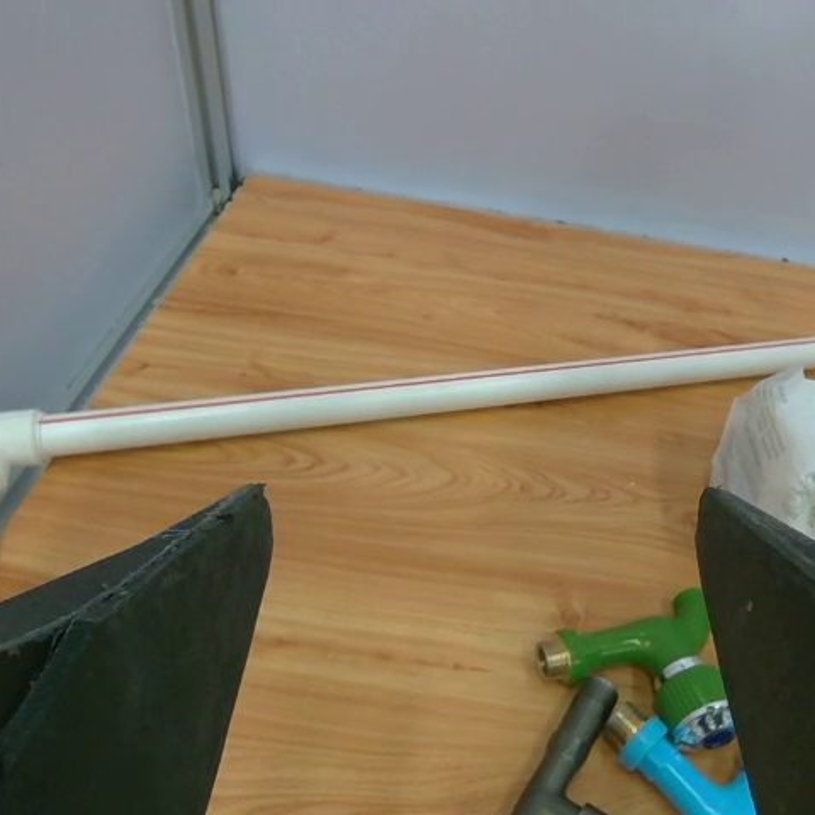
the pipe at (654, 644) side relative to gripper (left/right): right
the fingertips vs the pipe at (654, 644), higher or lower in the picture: higher
